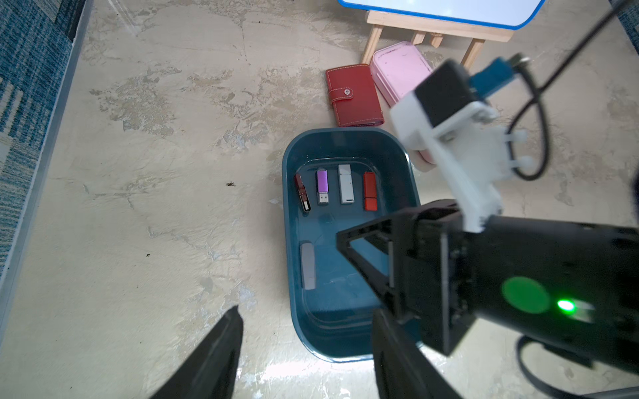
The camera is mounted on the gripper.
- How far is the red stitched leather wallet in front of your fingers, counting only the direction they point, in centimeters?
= 32.8
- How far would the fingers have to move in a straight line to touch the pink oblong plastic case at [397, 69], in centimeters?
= 38.8
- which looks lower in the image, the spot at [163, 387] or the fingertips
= the spot at [163, 387]
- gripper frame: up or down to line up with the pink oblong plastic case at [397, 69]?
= up
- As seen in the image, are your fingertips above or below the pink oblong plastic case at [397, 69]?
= below
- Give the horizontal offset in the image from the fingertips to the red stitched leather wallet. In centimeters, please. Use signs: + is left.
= -6.7
